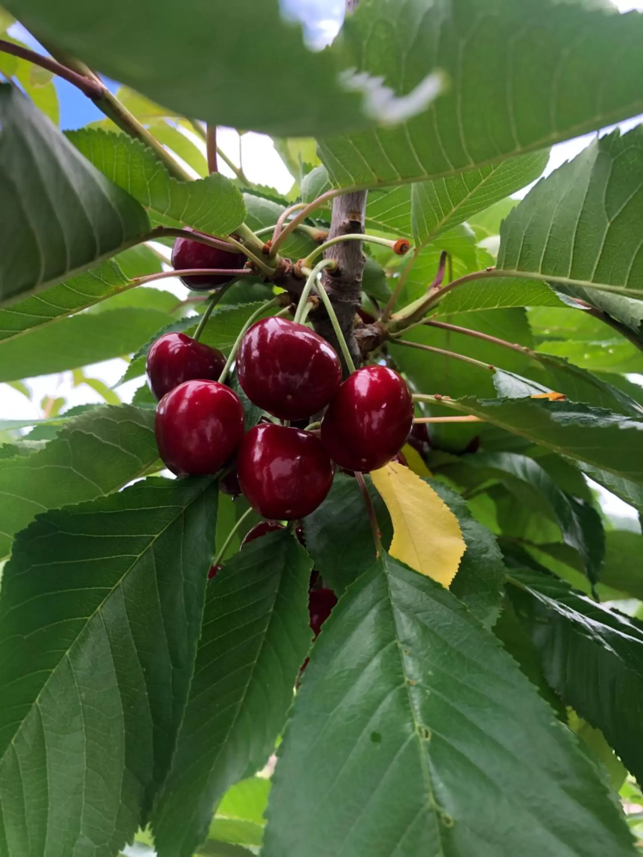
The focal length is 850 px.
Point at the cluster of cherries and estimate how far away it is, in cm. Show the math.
Location: (288, 399)
Edges: (165, 334), (367, 471)
Span in the image = sqrt((367 - 165)^2 + (471 - 334)^2) = 244 px
Real span: about 6.0 cm
Distance from the camera = focal length * real span / span in the image = 850 * 6.0 / 244 = 20.9 cm
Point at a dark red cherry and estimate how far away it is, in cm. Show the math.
Location: (287, 368)
Edges: (244, 336), (329, 400)
Span in the image = sqrt((329 - 244)^2 + (400 - 336)^2) = 106 px
Real span: about 2.5 cm
Distance from the camera = focal length * real span / span in the image = 850 * 2.5 / 106 = 20.0 cm
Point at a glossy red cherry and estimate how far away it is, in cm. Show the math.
Location: (368, 419)
Edges: (345, 467), (392, 369)
Span in the image = sqrt((392 - 345)^2 + (467 - 369)^2) = 109 px
Real span: about 2.6 cm
Distance from the camera = focal length * real span / span in the image = 850 * 2.6 / 109 = 20.3 cm
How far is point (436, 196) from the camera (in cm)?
23.9
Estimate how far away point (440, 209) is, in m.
0.24
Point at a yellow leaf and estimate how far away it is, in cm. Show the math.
Location: (420, 524)
Edges: (387, 464), (450, 584)
Span in the image = sqrt((450 - 387)^2 + (584 - 464)^2) = 136 px
Real span: about 3.6 cm
Distance from the camera = focal length * real span / span in the image = 850 * 3.6 / 136 = 22.5 cm
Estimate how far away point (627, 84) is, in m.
0.14
